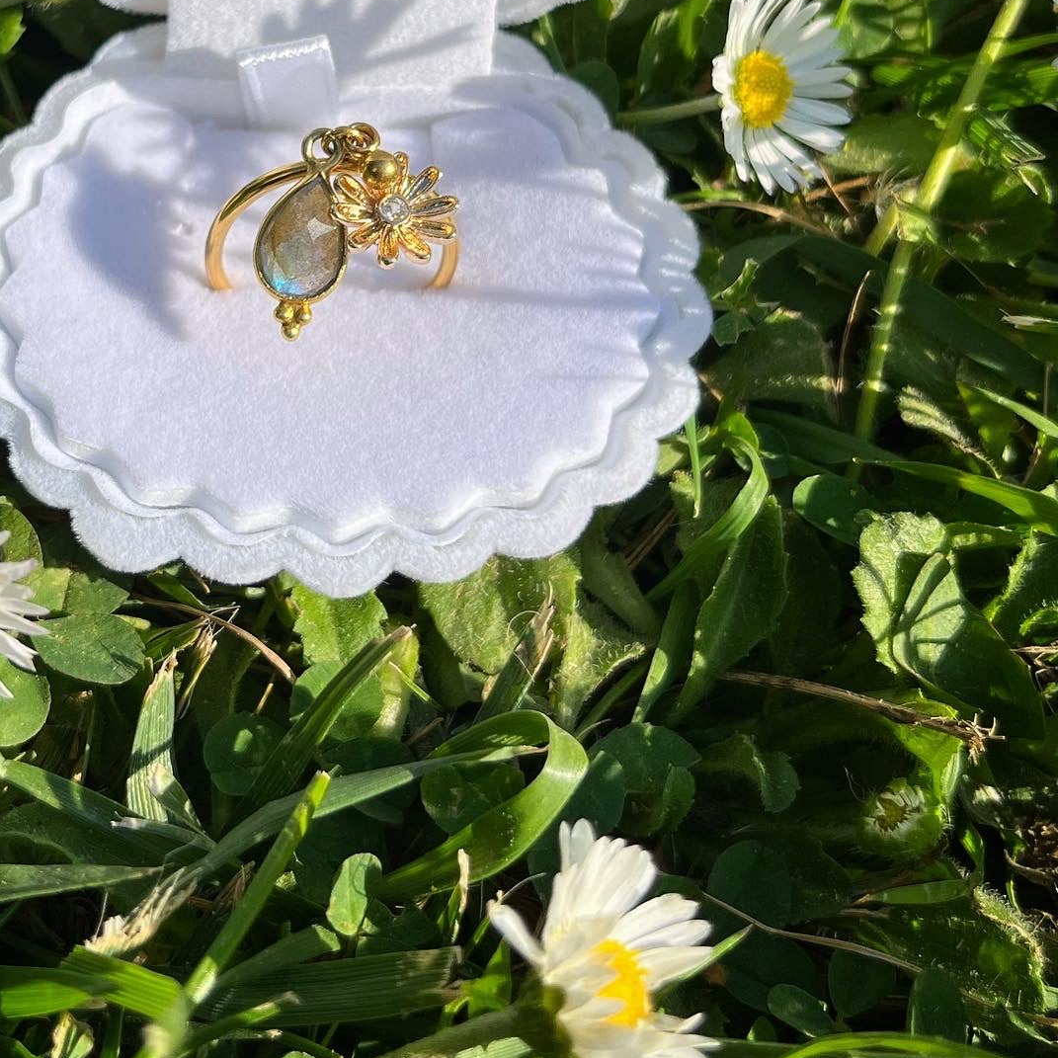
* **the ring's gold setting seen at (337, 220) longest visible dimension (cm):** 1.9
